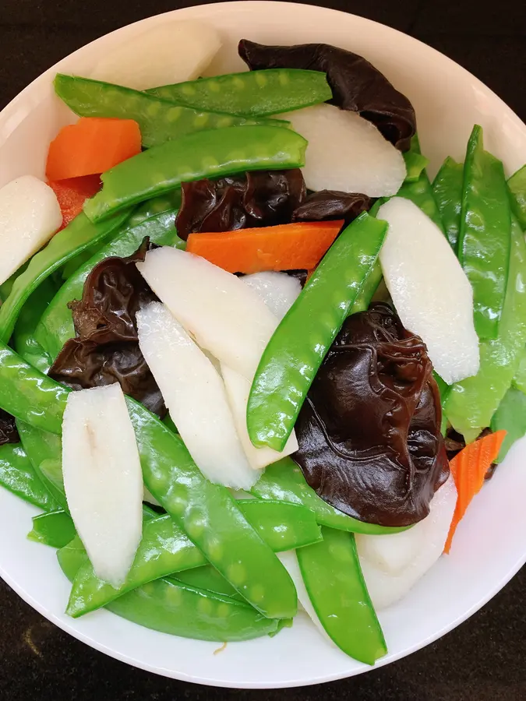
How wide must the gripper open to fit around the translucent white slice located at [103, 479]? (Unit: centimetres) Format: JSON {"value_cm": 2.5}
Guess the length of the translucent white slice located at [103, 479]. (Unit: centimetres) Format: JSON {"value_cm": 6.3}
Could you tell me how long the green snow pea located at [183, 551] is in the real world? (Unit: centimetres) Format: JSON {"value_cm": 7.9}
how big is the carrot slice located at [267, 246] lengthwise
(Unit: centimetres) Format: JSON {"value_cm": 4.9}
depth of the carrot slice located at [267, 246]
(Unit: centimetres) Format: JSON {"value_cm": 29.2}
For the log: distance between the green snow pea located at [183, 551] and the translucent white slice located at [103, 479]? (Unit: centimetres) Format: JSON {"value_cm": 3.4}
